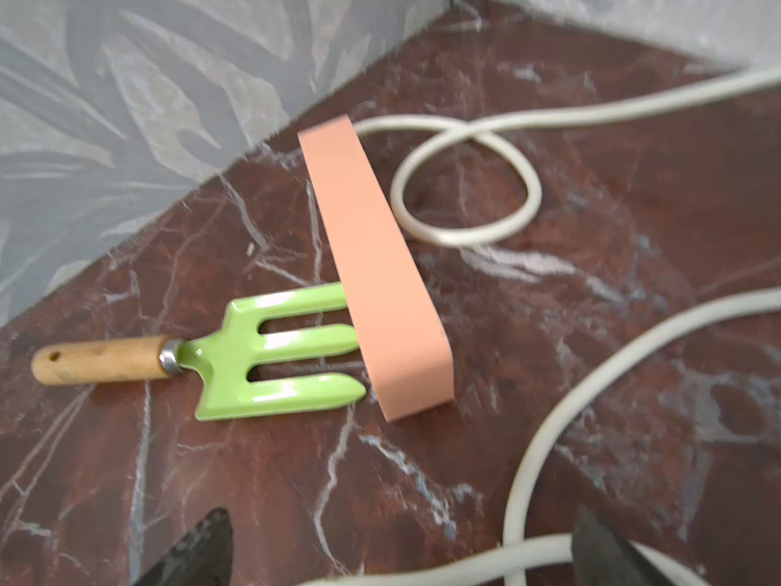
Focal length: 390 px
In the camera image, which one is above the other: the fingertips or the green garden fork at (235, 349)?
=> the green garden fork at (235, 349)
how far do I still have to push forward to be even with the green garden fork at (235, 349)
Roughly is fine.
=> 12cm
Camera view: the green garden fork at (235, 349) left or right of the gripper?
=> left
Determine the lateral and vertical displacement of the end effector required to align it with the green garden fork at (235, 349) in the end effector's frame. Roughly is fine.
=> left: 9cm / down: 3cm
